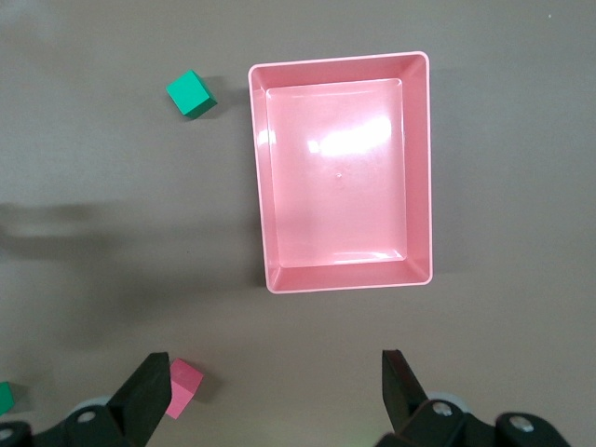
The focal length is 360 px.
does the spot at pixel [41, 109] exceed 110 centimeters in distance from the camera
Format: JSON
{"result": false}
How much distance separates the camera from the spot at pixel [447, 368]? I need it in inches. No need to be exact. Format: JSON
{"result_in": 25}
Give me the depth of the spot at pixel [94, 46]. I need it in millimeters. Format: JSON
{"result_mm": 574}
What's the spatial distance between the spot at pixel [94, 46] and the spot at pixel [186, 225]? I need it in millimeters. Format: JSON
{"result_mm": 323}
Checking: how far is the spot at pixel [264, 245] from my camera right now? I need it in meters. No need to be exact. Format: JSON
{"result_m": 0.52}
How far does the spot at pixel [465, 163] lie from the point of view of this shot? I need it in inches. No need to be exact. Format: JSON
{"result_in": 23}
